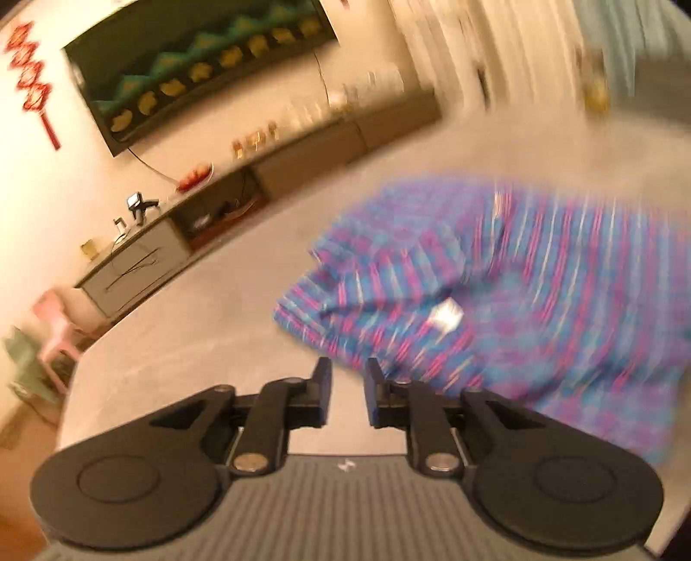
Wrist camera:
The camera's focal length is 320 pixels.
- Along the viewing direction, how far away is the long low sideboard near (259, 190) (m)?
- 1.60 m
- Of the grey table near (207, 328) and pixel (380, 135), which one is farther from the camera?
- Pixel (380, 135)
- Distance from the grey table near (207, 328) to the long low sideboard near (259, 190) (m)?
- 1.40 m
